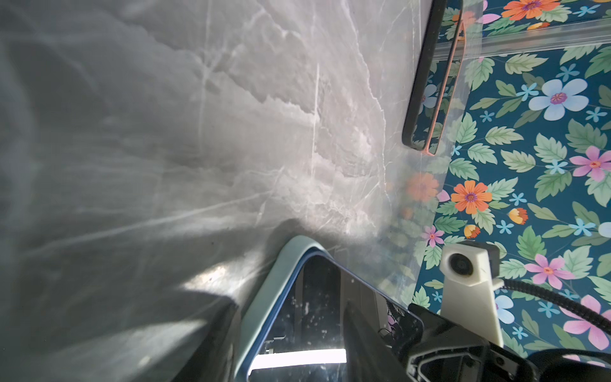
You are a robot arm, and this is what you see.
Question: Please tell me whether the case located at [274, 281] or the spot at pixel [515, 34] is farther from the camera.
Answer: spot at pixel [515, 34]

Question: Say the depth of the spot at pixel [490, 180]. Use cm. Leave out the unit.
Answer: 57.2

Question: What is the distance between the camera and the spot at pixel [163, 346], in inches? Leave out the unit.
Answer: 2.8

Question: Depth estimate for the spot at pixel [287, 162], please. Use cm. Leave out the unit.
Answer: 9.8

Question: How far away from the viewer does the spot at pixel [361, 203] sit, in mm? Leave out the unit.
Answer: 178

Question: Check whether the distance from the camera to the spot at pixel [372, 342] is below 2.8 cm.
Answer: no

